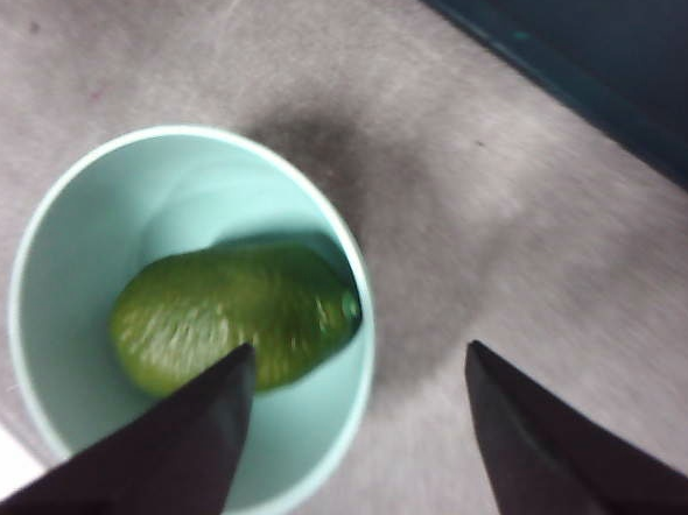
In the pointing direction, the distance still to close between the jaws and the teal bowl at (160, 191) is 0.078 metres.
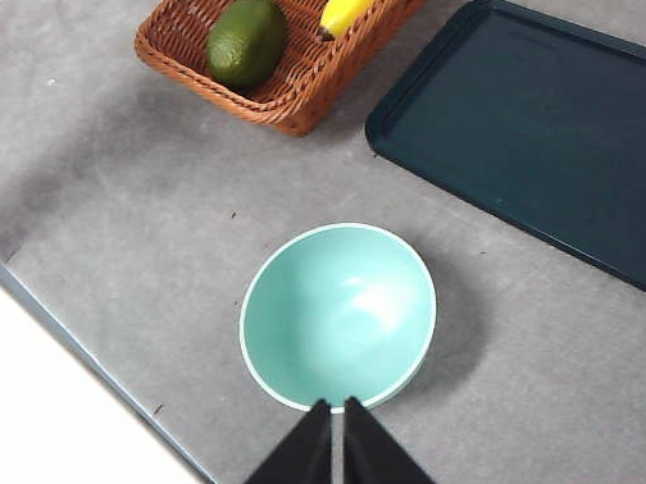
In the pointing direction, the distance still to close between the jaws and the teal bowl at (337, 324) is 0.250 metres.
